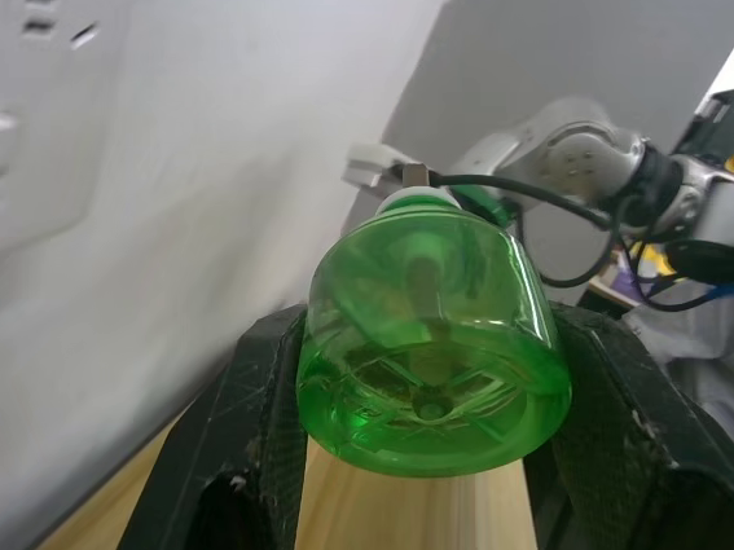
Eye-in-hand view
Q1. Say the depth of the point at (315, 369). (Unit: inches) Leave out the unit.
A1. 3.0

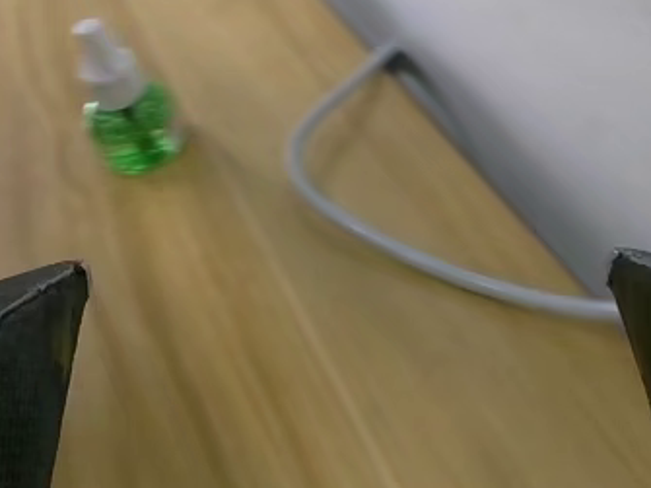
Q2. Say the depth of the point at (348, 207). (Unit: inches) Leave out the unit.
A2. 13.7

